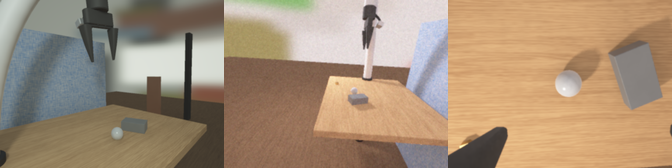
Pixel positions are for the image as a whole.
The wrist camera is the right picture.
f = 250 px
Q1. The box near column 636, row 74 from the ball near column 568, row 83, distance? (in mm)
A1. around 109 mm

Q2. Tell me if the surface at column 473, row 73 is nearer to the camera than 300 mm.
A2. no

Q3. If I drew a straight line from the surface at column 603, row 163 to the surface at column 591, row 44, how long would it be? (in mm)
A3. around 228 mm

Q4. How far is the ball near column 568, row 83 from me, looking through this camera? (in mm)
A4. around 374 mm

Q5. Nearer to camera: the box near column 636, row 74, or the surface at column 636, row 157?
A5. the box near column 636, row 74

Q6. Give me the range from the camera to the surface at column 568, row 52. (in mm)
A6. around 404 mm

Q7. How far away from the viewer does the surface at column 591, row 44 sit? (in mm)
A7. around 404 mm

Q8. Distance of the surface at column 603, row 163 from the lens? (in mm)
A8. around 466 mm

